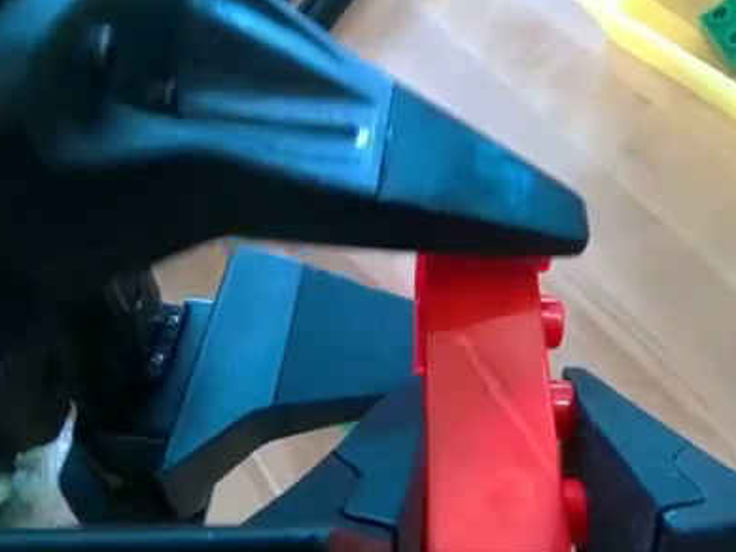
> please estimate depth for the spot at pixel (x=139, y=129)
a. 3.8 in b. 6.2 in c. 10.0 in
a.
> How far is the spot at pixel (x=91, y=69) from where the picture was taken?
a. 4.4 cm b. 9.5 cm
b.
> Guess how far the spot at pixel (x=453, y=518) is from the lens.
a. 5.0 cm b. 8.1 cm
b.
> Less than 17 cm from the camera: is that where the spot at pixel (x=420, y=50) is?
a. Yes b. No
b.
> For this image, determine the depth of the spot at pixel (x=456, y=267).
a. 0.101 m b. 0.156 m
a.
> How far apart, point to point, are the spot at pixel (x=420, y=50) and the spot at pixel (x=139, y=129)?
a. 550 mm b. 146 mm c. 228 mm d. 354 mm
d.
